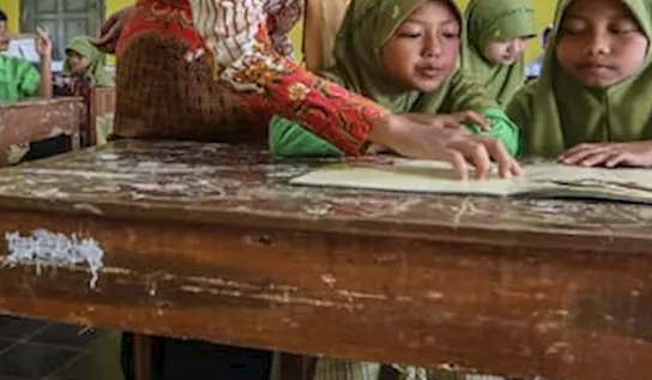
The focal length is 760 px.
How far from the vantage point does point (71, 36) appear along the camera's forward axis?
265 inches

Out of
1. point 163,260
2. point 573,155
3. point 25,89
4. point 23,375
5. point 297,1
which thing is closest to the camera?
point 163,260

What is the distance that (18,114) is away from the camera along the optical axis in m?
3.16

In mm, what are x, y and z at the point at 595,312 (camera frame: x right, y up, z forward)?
(240, -108, 738)

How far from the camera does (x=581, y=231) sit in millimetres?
697

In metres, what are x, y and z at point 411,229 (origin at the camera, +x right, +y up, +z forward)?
(0.08, -0.03, 0.73)

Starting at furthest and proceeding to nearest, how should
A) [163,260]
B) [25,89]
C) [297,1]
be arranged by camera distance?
[25,89]
[297,1]
[163,260]

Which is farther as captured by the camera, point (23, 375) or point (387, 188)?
point (23, 375)

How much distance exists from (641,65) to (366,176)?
0.65 meters

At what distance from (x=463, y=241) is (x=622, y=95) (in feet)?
2.39

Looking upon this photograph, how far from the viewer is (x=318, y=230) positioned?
761 millimetres

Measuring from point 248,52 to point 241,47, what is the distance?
0.04ft

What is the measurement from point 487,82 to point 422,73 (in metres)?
1.12

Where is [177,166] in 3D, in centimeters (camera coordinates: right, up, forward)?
(-21, 3, 105)

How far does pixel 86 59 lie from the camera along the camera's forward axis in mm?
5350

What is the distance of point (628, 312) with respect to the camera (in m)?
0.73

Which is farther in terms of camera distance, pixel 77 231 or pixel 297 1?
pixel 297 1

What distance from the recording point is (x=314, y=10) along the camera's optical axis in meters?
1.34

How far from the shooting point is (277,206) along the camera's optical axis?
2.58ft

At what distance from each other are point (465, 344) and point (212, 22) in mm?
567

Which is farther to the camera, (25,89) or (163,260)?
(25,89)

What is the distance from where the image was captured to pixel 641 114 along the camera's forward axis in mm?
1323

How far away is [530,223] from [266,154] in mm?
536
